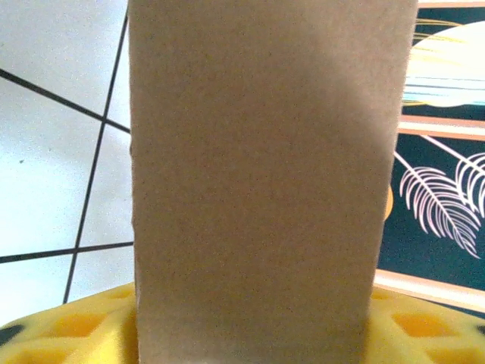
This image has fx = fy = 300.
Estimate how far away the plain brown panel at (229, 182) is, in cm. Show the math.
True size: about 5.0 cm
Endpoints: (132, 182), (389, 182)
Size in pixels = 389 - 132 = 257 px
Depth = focal length * true size / size in pixels = 300 * 5.0 / 257 = 5.8 cm
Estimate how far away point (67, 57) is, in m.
0.19
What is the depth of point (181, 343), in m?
0.07
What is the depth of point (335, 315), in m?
0.07
